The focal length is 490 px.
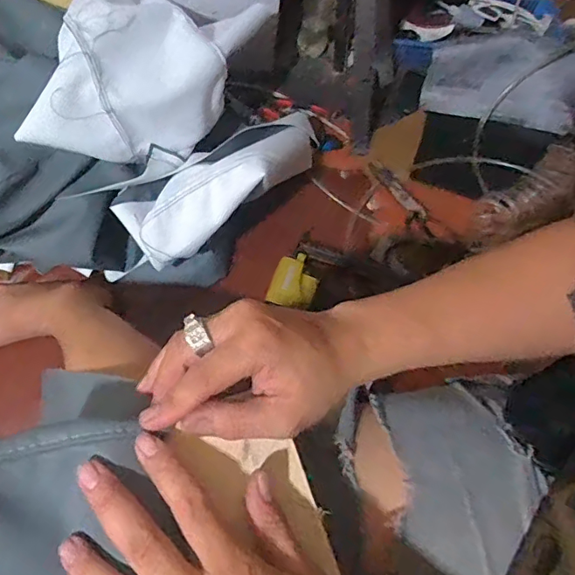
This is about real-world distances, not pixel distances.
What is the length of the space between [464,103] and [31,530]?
0.868 m

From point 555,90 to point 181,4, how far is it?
62.4cm

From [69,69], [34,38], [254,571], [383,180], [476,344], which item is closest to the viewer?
[254,571]

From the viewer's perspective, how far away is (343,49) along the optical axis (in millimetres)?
892

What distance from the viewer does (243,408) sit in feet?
1.053

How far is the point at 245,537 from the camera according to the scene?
0.970 feet

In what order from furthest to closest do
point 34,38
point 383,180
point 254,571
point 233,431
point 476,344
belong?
1. point 383,180
2. point 34,38
3. point 476,344
4. point 233,431
5. point 254,571

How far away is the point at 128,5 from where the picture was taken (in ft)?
1.934

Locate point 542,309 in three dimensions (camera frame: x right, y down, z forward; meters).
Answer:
(0.169, 0.009, 0.378)

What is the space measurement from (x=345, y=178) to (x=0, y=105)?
0.559 meters

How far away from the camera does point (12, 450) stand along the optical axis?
0.296 meters

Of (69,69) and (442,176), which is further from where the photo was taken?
(442,176)

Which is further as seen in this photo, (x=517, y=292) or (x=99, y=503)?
(x=517, y=292)

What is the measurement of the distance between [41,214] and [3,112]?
158 millimetres

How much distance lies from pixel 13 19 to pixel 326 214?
0.573m

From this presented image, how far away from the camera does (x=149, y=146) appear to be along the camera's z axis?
652mm

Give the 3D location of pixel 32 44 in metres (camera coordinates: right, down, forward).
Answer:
(-0.375, -0.358, 0.613)

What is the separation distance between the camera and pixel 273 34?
82.5cm

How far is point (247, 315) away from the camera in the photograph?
0.317 m

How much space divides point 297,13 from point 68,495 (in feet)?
2.796

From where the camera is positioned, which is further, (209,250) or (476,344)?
(209,250)

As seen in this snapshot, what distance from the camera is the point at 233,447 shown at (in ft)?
1.094

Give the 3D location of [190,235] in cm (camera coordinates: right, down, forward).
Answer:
(-13.2, -7.2, 63.1)
